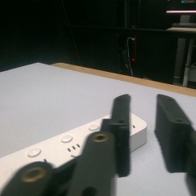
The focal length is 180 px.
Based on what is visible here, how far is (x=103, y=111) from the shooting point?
381 millimetres

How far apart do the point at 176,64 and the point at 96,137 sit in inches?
84.51

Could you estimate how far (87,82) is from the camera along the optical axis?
542mm

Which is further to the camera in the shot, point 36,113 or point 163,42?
point 163,42

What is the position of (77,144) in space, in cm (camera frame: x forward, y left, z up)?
(24.5, 2.7, -6.2)

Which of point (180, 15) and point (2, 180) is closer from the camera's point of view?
point (2, 180)

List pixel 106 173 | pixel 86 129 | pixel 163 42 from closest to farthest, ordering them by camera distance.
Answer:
pixel 106 173 → pixel 86 129 → pixel 163 42

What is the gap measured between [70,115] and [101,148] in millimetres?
317

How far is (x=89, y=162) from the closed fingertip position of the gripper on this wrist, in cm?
6.1

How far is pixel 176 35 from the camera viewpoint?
1034 millimetres

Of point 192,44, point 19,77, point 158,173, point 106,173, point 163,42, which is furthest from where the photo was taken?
point 163,42

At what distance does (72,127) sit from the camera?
33.3cm

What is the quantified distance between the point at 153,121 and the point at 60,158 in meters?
0.185

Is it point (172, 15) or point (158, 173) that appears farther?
point (172, 15)

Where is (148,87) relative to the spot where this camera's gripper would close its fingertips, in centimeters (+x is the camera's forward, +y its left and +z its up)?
(37.6, -11.6, 3.5)

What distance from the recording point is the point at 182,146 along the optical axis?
0.233 feet

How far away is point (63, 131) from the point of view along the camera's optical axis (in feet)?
1.072

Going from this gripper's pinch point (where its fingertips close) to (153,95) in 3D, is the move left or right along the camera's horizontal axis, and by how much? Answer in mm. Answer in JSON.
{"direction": "right", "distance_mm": 116}

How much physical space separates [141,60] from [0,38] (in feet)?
5.898

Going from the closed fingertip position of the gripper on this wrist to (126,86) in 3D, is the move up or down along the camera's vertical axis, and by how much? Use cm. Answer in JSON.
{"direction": "up", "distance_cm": 3.8}

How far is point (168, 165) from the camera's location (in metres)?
0.076

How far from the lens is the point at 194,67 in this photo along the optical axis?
1643 mm

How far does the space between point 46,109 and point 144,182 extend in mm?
266

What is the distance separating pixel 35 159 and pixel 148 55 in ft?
7.338

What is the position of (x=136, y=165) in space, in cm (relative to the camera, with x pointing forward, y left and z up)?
(23.9, -5.4, -9.3)

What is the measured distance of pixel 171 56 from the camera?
79.91 inches

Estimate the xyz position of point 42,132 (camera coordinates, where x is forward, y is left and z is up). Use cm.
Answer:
(32.6, 9.4, -6.1)
